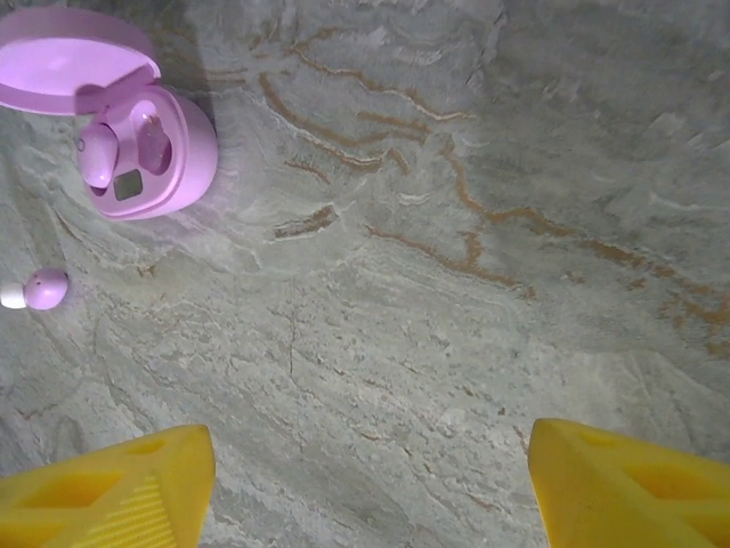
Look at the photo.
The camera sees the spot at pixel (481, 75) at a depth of 10.7 cm.
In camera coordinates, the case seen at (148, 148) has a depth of 14.5 cm.
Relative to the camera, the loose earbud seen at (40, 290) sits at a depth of 20.1 cm.
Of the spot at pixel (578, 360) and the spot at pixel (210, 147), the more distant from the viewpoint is the spot at pixel (210, 147).
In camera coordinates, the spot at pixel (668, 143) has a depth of 9.0 cm.
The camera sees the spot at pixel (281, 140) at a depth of 13.9 cm.
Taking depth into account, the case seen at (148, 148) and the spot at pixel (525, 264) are 12.3 cm apart.
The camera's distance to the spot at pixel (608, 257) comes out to 9.7 cm.
